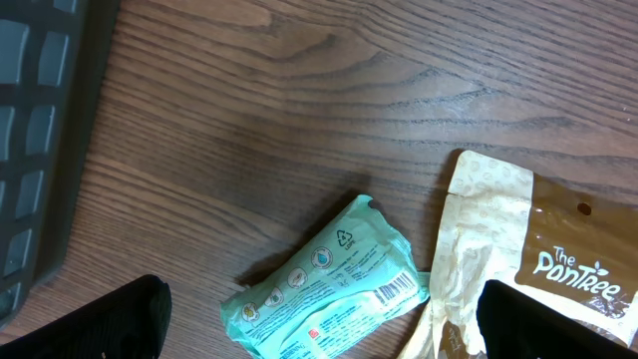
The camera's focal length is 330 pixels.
### Find x, y, z, in metres, such that the green packet is at the fingertip point plus (x, y, z) along the camera axes x right, y down, z forward.
0.019, 0.029, 0.099

### Please provide the camera-relative position of the barcode as an (x, y, z) triple in metres, using the convention x right, y down, z forward.
0.050, 0.063, 0.196

